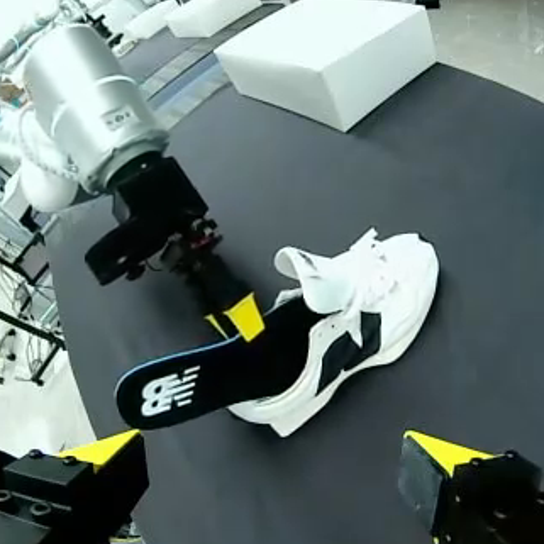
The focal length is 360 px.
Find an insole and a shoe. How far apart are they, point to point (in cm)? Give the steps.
Insole: pixel (172, 390), depth ≈ 30.5 cm
Shoe: pixel (371, 294), depth ≈ 35.1 cm
Offset in the image plane ≈ 21.0 cm
Depth offset = 35.1 - 30.5 = 4.6 cm
Straight-line distance = √(offset in the image plane² + depth offset²) = √(21.0² + 4.6²) = 21.5 cm
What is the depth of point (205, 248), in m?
0.30
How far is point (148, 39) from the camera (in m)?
1.61
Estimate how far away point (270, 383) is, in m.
0.35
